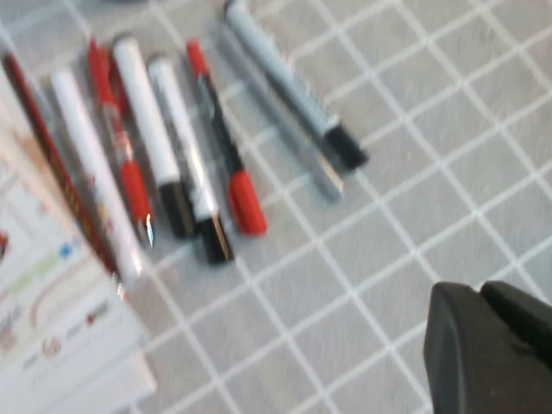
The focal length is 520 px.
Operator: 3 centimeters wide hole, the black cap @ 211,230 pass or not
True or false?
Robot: True
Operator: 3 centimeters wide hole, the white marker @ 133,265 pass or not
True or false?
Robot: True
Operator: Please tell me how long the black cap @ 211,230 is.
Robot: About 2.7 centimeters
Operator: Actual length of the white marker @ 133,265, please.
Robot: About 14.4 centimeters
